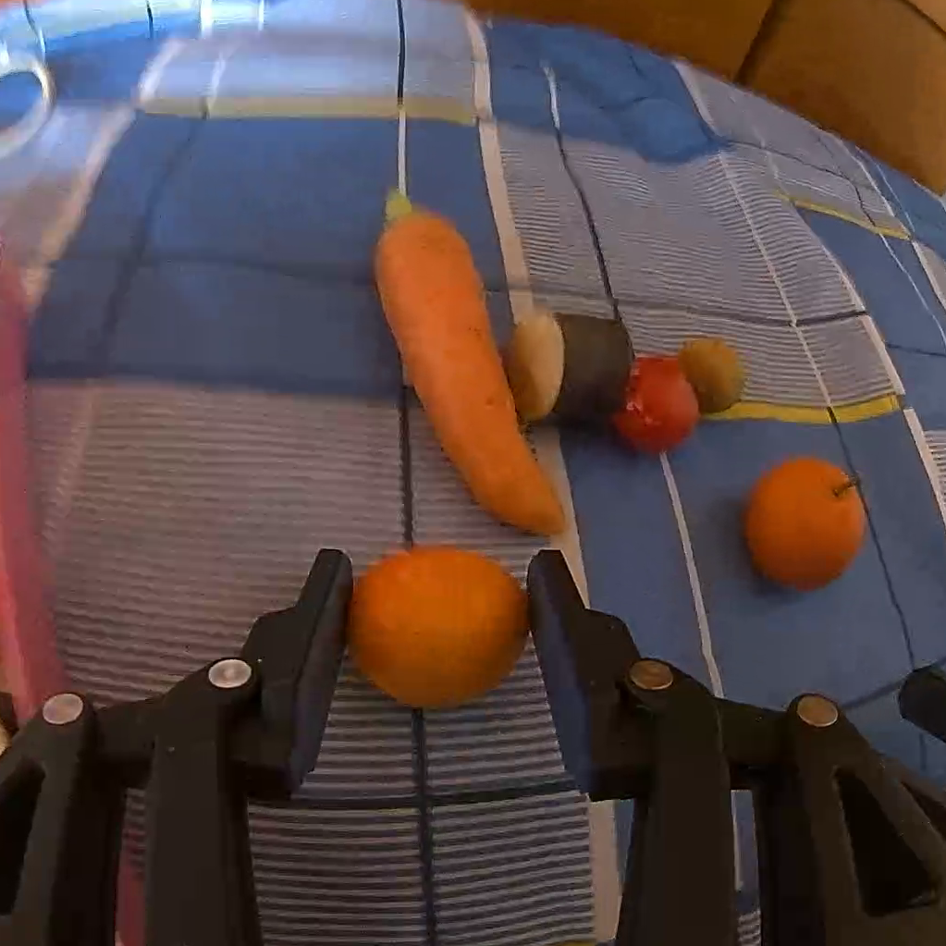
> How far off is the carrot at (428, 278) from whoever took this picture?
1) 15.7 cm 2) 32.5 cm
1
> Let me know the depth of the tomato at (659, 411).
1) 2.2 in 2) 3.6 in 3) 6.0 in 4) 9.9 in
3
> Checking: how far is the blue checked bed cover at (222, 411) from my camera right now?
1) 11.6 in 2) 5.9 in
2
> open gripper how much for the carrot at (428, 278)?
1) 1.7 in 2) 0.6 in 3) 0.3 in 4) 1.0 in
4
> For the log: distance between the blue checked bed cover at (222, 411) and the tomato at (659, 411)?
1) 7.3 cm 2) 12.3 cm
2
